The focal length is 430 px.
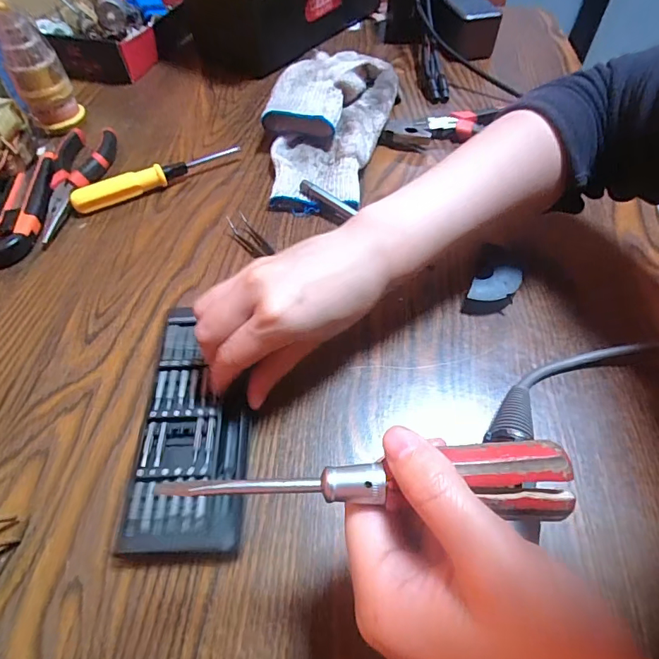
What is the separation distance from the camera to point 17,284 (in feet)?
1.097

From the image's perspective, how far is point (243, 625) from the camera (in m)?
0.207

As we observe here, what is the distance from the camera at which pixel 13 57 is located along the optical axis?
1.319 ft

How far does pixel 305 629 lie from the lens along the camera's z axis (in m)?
0.207

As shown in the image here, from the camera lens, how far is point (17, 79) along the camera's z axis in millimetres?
416

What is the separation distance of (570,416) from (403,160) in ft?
0.941

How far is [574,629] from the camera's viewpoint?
113 millimetres

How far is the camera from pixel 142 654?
199 millimetres

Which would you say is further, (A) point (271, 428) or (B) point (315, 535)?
(A) point (271, 428)

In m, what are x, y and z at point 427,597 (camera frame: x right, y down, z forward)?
(0.029, 0.079, 0.127)

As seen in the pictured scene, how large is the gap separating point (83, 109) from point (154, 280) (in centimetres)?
27.8

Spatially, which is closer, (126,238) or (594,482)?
(594,482)

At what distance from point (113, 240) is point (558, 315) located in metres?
0.362

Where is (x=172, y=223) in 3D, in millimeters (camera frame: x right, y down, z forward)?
(-139, -94, 380)

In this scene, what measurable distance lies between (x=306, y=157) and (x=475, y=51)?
1.017 ft

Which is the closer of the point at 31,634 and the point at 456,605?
the point at 456,605

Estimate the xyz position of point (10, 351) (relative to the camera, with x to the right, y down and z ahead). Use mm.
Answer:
(-222, 15, 298)

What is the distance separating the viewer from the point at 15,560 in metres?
0.222

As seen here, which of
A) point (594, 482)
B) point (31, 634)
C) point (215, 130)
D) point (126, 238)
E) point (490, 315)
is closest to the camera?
point (31, 634)

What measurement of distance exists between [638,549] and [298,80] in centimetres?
47.6

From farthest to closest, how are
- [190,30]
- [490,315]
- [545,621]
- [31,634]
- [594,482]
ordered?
1. [190,30]
2. [490,315]
3. [594,482]
4. [31,634]
5. [545,621]

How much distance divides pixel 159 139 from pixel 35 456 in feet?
1.131

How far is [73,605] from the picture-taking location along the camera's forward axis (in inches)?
8.31
